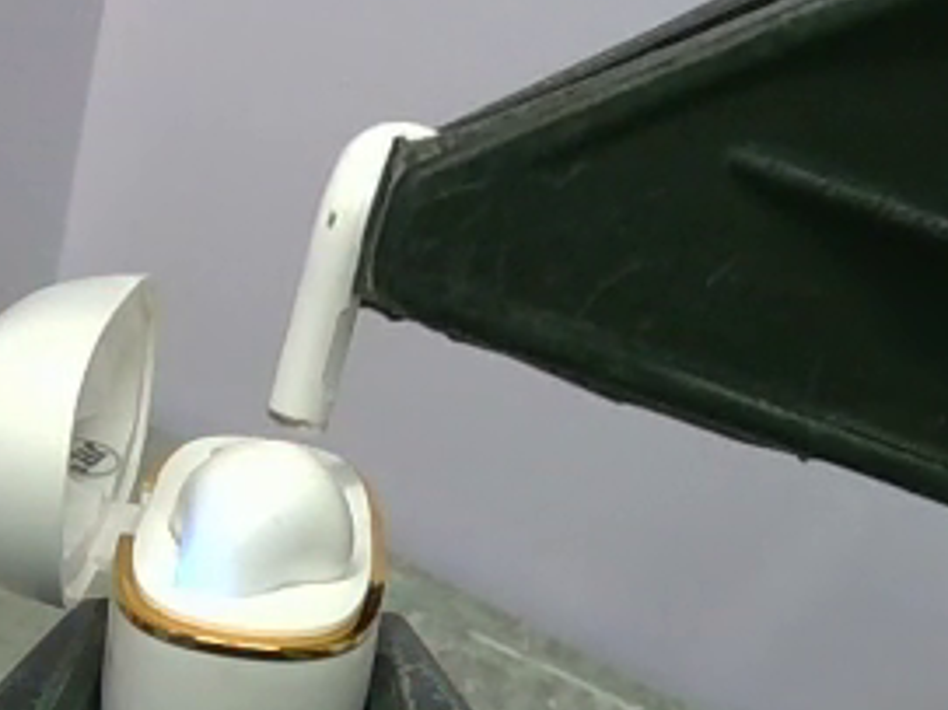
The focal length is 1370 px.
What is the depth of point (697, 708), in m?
0.790
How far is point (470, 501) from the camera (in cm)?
83.8
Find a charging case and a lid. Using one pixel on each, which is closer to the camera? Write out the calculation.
Charging case: pixel (232, 694), depth ≈ 10.5 cm
Lid: pixel (47, 396), depth ≈ 12.7 cm
Depths: 10.5 < 12.7
Closer: charging case
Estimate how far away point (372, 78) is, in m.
0.805
